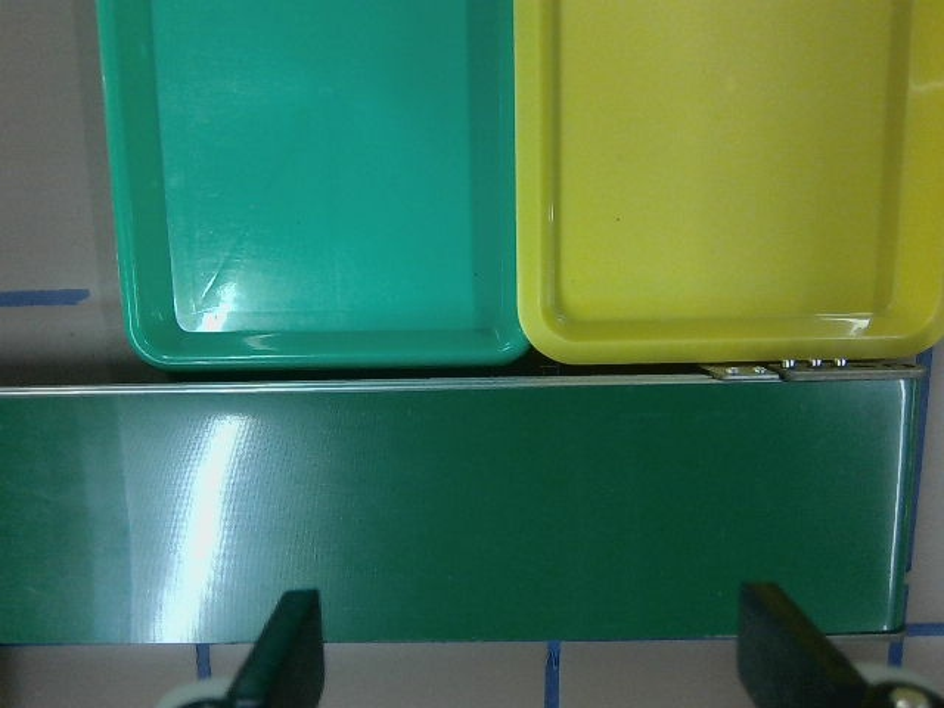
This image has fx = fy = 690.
### Which side of centre would the green tray @ (313, 151) appear on in a copy of this photo wrongly mirrored left-to-right once, left or right?
right

### If I push the yellow tray @ (732, 158) from its right side, will it move away from the centre or toward the centre of the photo?
toward the centre

### Suppose the green tray @ (313, 151) gets flicked horizontally so it crosses the whole picture before leaving. Does it go left or right?
right

